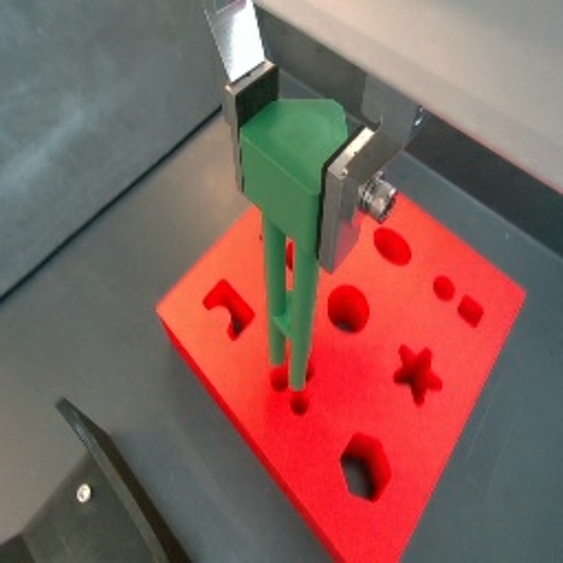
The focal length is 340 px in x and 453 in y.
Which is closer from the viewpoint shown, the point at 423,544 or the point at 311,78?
the point at 423,544

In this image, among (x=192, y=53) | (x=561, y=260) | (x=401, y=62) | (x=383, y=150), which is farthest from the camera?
(x=192, y=53)

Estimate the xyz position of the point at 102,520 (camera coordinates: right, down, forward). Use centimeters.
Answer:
(-13.3, 13.8, 26.2)

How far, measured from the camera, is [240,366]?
268 millimetres

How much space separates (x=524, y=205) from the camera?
0.368 metres

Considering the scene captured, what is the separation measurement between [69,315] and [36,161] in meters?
0.131

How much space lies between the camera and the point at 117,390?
311 mm

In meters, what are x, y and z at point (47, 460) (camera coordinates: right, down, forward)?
(-0.192, 0.113, 0.286)

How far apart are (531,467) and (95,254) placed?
0.440 meters

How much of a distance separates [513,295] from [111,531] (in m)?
0.358

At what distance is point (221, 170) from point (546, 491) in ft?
1.299

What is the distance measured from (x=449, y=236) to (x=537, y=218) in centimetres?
13.0

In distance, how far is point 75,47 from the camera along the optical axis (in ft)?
1.246

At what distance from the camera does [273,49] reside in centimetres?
50.5

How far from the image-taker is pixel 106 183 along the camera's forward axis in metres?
0.394

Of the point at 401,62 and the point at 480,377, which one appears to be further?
the point at 480,377

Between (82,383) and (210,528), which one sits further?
(82,383)

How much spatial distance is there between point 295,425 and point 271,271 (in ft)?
0.369

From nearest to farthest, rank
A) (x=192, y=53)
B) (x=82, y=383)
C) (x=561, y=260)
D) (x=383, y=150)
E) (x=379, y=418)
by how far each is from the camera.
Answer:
(x=383, y=150)
(x=379, y=418)
(x=82, y=383)
(x=561, y=260)
(x=192, y=53)

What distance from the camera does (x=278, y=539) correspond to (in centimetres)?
26.2

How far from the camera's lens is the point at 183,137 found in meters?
0.443

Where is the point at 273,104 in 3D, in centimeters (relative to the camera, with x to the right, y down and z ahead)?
(-0.1, -5.2, 13.4)

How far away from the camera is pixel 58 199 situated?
0.371 metres
